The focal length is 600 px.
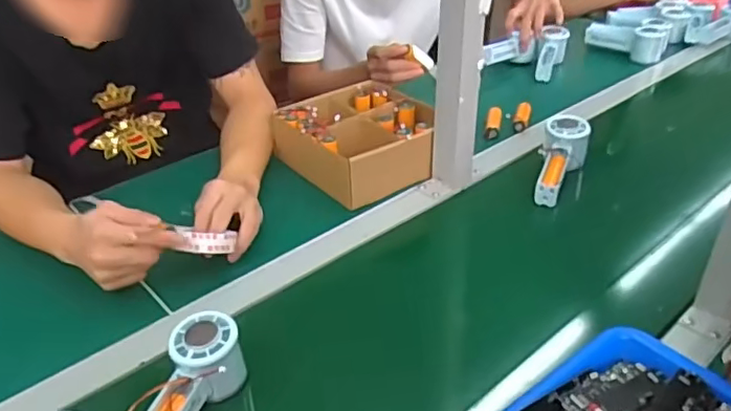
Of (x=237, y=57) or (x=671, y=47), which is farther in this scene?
(x=671, y=47)

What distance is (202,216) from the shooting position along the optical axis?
664mm

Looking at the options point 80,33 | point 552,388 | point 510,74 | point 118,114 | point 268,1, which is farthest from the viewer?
point 268,1

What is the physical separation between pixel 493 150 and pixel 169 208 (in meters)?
0.483

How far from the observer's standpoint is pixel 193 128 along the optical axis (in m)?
1.009

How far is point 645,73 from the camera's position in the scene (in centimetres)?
122.4

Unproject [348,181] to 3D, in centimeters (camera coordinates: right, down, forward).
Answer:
(-2.1, -2.9, 74.4)

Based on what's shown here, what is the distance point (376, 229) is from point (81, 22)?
0.489 m

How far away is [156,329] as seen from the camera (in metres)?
0.605

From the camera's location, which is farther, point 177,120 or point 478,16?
point 177,120

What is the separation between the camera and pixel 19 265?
0.696 m

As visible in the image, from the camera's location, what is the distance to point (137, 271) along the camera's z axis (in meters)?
0.631

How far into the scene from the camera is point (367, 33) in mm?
1334

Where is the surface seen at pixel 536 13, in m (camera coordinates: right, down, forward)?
(0.329, -0.369, 1.161)

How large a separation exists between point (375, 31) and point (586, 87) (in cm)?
48.2

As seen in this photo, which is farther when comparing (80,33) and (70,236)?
(80,33)

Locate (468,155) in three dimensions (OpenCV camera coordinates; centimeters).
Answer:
(13.4, -6.4, 78.2)

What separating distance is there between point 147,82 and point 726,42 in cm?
119.9

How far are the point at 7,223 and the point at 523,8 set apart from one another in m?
0.950

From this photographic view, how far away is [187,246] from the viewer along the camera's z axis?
610mm

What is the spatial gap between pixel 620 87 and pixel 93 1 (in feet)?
3.130

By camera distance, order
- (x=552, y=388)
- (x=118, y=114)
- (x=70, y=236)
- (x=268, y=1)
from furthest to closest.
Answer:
(x=268, y=1)
(x=118, y=114)
(x=70, y=236)
(x=552, y=388)

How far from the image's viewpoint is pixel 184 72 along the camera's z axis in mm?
950
